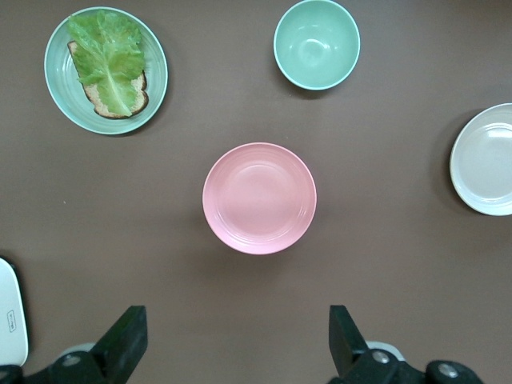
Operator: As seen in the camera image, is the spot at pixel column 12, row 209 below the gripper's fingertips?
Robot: No.
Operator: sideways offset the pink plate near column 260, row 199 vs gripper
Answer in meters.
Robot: That's 0.013 m to the right.
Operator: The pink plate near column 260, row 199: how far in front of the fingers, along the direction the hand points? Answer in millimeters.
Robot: 402 mm or so.
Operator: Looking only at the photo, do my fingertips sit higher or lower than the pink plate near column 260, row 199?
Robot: In the photo, the fingertips appear lower than the pink plate near column 260, row 199.
